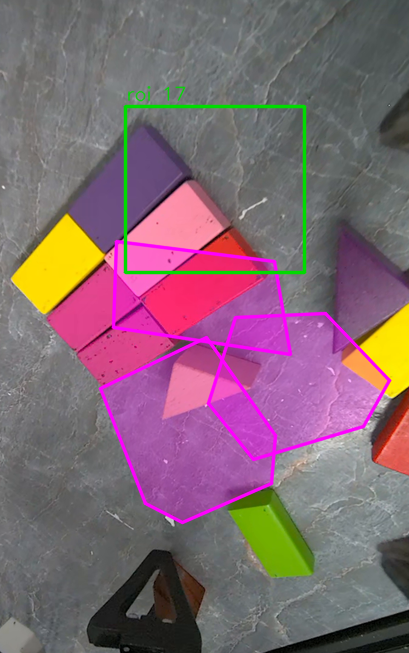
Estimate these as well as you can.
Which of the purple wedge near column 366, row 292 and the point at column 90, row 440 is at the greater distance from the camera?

the point at column 90, row 440

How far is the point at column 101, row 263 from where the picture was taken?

about 23.4 centimeters

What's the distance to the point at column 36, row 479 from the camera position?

about 33.3 centimeters

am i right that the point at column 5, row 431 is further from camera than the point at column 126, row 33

yes

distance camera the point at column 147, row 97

about 20.4 centimeters

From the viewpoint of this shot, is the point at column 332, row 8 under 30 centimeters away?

yes

